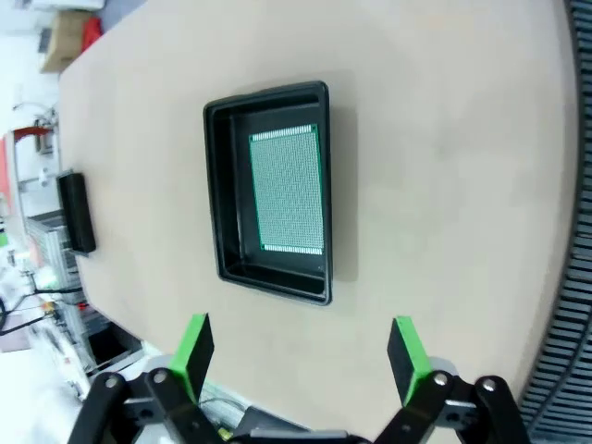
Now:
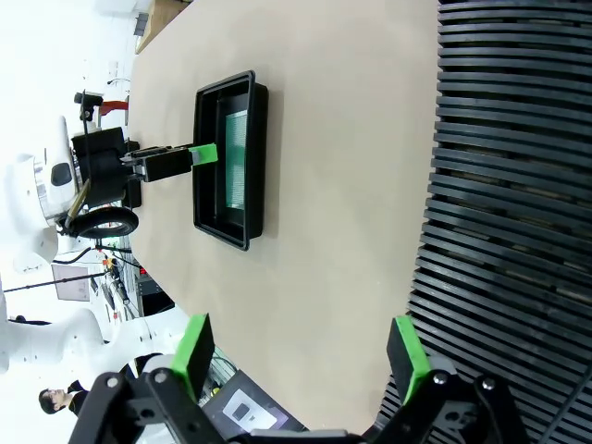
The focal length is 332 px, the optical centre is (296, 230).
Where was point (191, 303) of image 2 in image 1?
hidden
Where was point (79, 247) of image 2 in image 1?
[13, 295]
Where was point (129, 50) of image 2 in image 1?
[33, 70]
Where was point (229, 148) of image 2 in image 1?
[262, 176]
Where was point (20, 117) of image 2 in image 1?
out of view
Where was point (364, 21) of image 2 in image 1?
[471, 39]
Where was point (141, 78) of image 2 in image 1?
[79, 95]
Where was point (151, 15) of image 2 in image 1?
[55, 29]
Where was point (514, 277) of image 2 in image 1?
out of view
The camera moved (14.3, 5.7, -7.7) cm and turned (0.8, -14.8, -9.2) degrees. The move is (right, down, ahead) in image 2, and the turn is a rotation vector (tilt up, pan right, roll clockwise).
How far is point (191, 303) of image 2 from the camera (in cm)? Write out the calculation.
In image 1: hidden, so can't triangulate
Depth ≈ 58.2 cm
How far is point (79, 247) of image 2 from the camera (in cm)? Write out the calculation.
In image 1: (13, 295)
Lens distortion: too large to triangulate
Depth ≈ 162.4 cm
